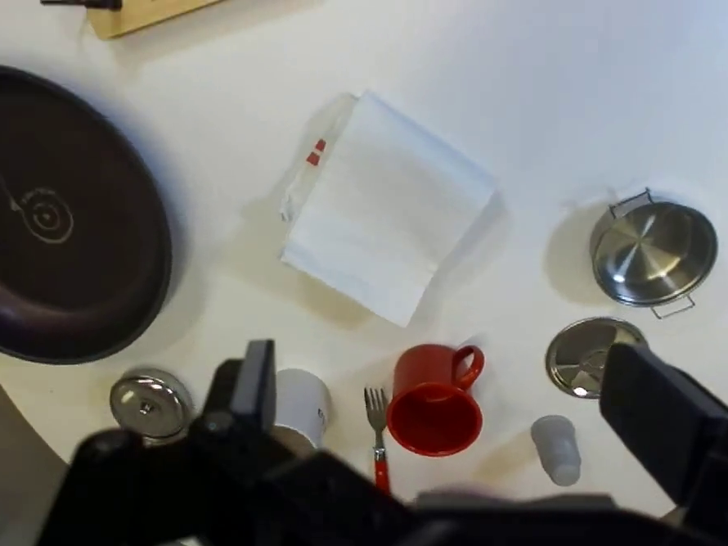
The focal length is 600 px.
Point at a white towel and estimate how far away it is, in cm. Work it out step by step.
Location: (401, 193)
Opposite edges: (332, 287), (432, 135)
Size in the image = sqrt((432 - 332)**2 + (287 - 135)**2) = 182 px
True size ~ 16.7 cm
Distance from the camera = focal length * true size / size in the image = 600 * 16.7 / 182 = 55.1 cm
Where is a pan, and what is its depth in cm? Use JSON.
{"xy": [19, 211], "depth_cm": 64.1}
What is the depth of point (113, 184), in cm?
60.8
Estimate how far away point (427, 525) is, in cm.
8.5
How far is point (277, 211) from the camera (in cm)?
60.0
